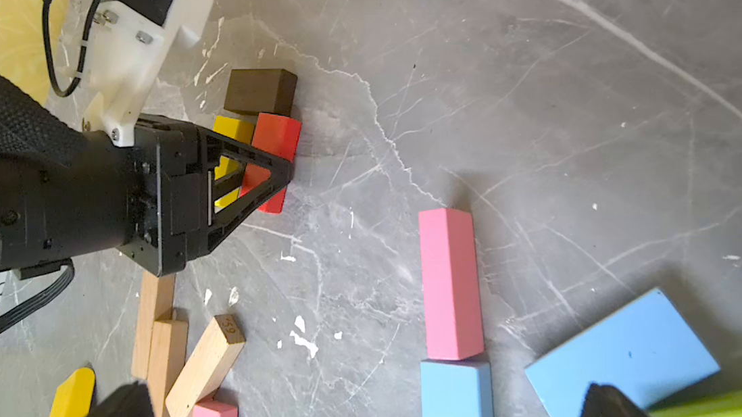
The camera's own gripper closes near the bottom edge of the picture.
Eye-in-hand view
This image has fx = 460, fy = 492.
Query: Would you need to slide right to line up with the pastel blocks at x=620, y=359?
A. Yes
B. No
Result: A. Yes
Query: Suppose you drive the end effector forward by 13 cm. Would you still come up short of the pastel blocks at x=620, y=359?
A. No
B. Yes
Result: A. No
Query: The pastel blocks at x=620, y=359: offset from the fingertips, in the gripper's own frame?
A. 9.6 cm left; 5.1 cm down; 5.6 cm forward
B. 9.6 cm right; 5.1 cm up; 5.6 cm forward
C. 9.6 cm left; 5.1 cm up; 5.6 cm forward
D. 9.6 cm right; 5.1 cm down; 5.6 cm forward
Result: D. 9.6 cm right; 5.1 cm down; 5.6 cm forward
